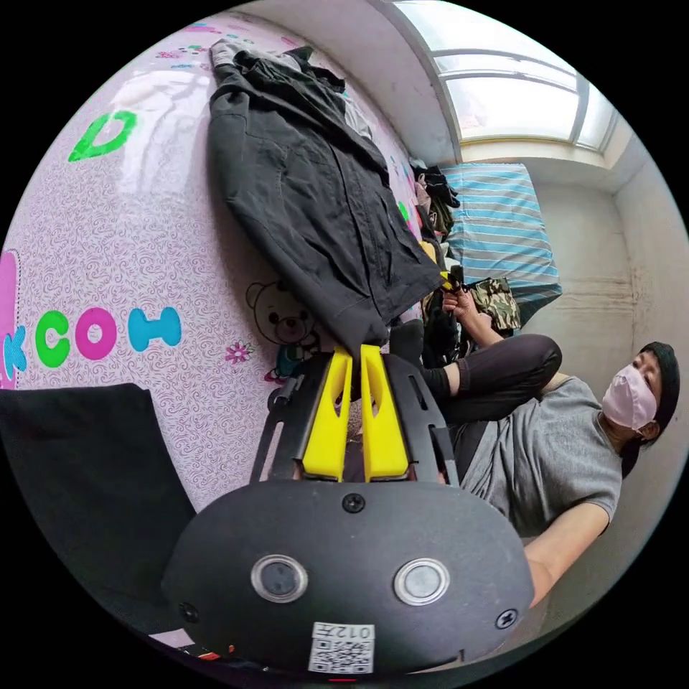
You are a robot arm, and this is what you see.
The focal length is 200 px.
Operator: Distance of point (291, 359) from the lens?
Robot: about 24.3 cm
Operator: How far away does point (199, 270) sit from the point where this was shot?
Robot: about 14.7 cm
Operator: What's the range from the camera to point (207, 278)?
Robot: about 15.6 cm
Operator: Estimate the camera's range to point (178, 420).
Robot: about 12.9 cm
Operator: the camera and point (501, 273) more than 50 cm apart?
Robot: yes
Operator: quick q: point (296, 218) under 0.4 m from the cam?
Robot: yes
